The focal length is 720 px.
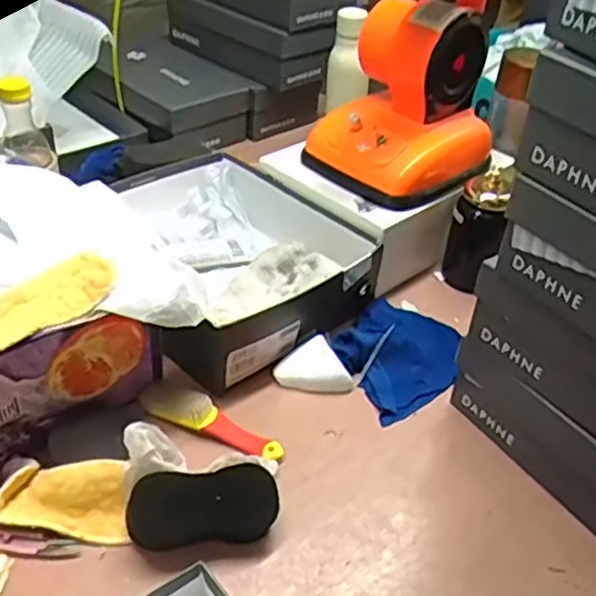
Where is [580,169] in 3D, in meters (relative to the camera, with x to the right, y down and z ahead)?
(0.211, -0.096, 0.536)

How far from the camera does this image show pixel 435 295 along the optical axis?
93.9 cm

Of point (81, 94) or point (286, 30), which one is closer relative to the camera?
point (286, 30)

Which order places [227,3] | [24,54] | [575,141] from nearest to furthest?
[575,141] → [24,54] → [227,3]

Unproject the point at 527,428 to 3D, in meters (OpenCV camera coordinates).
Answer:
(0.222, 0.127, 0.687)

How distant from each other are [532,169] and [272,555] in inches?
15.51

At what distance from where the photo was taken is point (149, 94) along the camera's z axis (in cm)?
113.7

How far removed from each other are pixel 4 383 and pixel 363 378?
36.7cm

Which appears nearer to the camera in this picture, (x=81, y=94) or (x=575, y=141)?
(x=575, y=141)

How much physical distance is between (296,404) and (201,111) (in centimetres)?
54.8

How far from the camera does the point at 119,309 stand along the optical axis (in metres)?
0.644

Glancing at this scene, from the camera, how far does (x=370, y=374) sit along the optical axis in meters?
0.790

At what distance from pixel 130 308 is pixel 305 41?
2.086 ft

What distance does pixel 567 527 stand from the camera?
2.180 feet

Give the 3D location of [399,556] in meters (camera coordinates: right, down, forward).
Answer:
(0.091, 0.232, 0.634)

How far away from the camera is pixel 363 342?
79.4 cm

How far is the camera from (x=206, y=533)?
0.624 metres

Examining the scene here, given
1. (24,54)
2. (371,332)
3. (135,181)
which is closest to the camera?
(371,332)

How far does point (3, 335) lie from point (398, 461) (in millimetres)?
389

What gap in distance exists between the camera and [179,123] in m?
1.111

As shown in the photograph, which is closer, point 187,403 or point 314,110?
point 187,403

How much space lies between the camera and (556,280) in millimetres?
586

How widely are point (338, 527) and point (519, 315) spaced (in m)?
0.253
